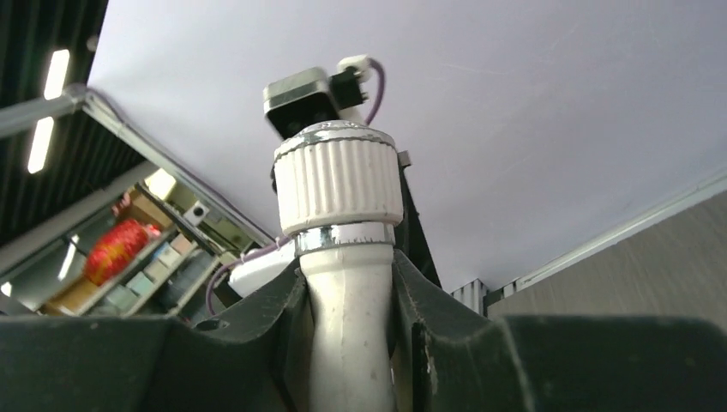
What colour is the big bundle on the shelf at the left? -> Red
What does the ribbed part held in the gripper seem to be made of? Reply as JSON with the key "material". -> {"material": "plastic"}
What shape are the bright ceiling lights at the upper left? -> They are long, narrow strips.
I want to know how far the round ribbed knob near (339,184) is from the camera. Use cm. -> 10.3
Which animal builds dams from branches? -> The beaver
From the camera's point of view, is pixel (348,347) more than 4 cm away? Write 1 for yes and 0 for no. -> 1
